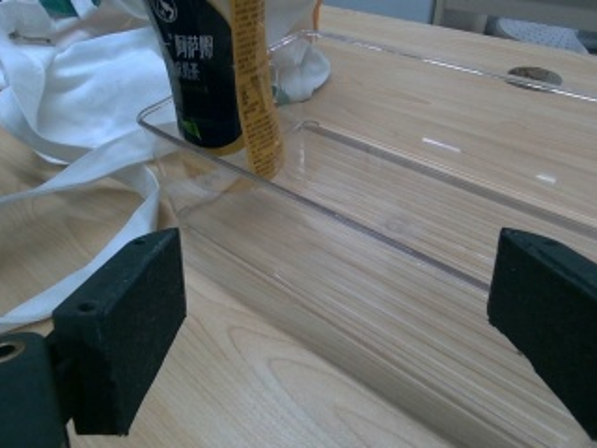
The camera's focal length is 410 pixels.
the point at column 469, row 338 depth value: 0.20 meters.
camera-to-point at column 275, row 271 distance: 0.24 meters.
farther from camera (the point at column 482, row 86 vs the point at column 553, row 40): The point at column 553, row 40.
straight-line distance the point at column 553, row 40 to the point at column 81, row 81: 1.85 meters.
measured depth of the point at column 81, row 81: 0.36 meters.
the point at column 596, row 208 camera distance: 0.26 meters.
